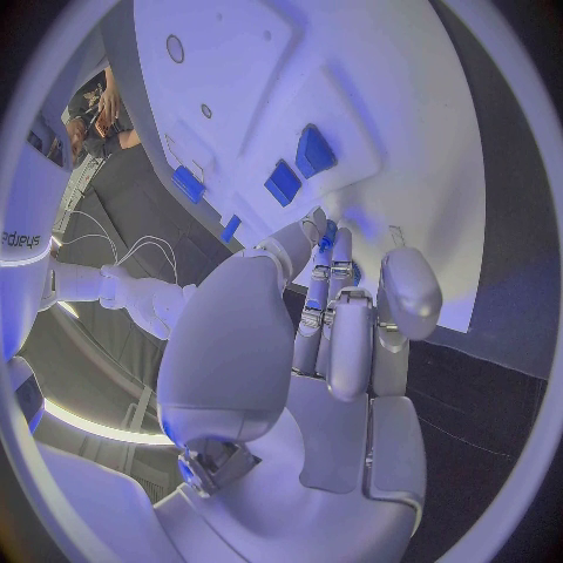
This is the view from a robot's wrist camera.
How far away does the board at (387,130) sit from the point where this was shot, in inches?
Approx. 2.0 in

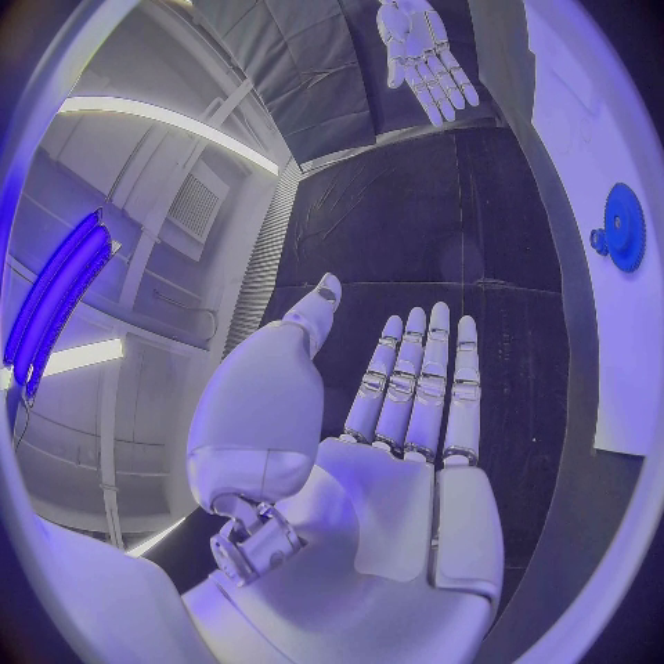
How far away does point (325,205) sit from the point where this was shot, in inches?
Approx. 38.3 in

